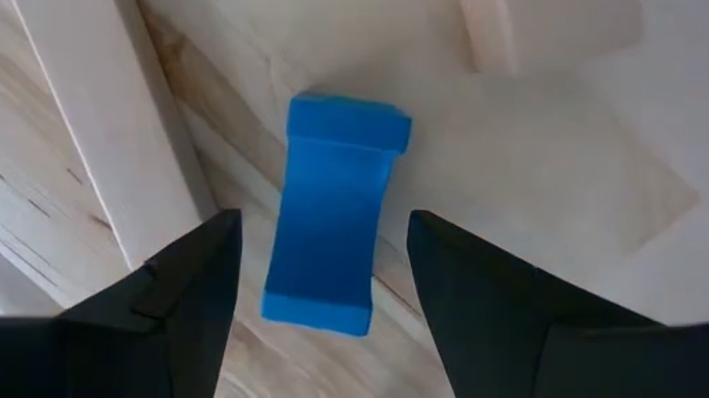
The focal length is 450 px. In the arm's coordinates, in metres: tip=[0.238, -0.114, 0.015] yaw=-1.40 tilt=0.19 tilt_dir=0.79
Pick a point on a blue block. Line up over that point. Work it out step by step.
Blue block: pixel (346, 132)
Where the gripper would land: (334, 220)
Offset right in the picture: about 0.002 m
Offset up in the picture: about 0.024 m
Picture right, in the arm's axes = (cos(yaw), sin(yaw)) = (cos(-1.40), sin(-1.40)) = (0.170, -0.985)
Picture up, in the arm's axes = (-sin(yaw), cos(yaw)) = (0.985, 0.170)
Move = offset right * picture right + offset up * picture up = 0.002 * (0.170, -0.985) + 0.024 * (0.985, 0.170) = (0.024, 0.002) m
New position = tip + move = (0.238, -0.114) + (0.024, 0.002) = (0.262, -0.112) m
Length of the move = sqrt(0.024^2 + 0.002^2) = 0.024 m
Already lined up (within 0.02 m)? 0.024 >= 0.02, so no
